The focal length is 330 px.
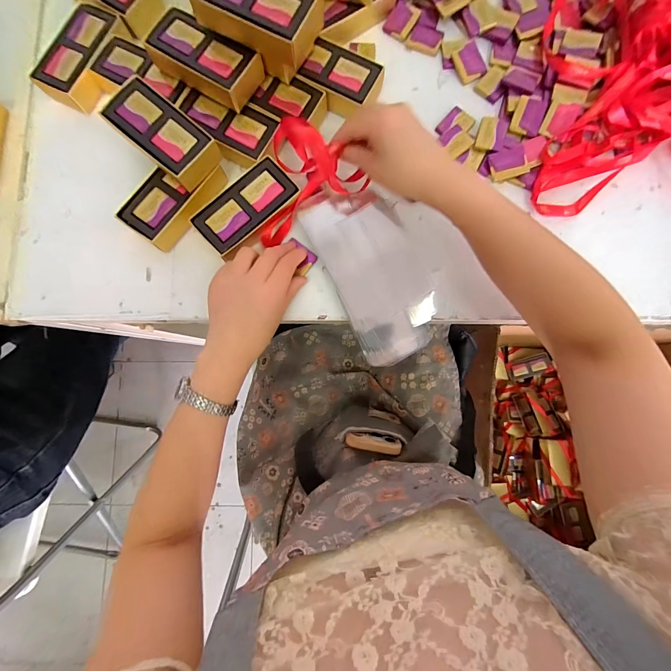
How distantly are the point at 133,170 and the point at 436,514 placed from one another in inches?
19.50

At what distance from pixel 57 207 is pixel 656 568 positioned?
60.9cm

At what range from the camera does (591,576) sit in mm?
178

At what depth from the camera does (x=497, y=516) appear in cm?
23.9

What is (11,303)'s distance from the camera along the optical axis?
38.3 cm

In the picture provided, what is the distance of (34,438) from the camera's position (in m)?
0.586

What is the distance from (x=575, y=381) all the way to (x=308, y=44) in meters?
0.445

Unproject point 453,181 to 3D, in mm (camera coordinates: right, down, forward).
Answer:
(104, -135, 291)

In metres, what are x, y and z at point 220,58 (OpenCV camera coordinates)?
(-0.122, -0.293, 0.350)

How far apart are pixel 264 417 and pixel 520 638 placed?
0.446 meters

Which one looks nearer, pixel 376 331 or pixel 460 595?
pixel 460 595

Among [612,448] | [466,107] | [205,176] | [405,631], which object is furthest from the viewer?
[466,107]

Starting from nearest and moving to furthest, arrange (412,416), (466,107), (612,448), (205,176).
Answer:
(612,448) < (205,176) < (466,107) < (412,416)

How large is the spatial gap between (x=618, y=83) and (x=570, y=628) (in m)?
0.504

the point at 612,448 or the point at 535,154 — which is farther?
the point at 535,154

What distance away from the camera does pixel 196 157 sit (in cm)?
33.4

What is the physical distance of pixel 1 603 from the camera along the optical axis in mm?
584

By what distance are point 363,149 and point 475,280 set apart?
185mm

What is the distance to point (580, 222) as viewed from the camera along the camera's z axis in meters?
0.381

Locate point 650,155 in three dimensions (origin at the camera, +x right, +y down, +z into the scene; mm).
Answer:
(373, -213, 392)

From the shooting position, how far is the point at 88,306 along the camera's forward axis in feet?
1.241

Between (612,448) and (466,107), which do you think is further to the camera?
(466,107)

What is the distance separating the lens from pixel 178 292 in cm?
38.0
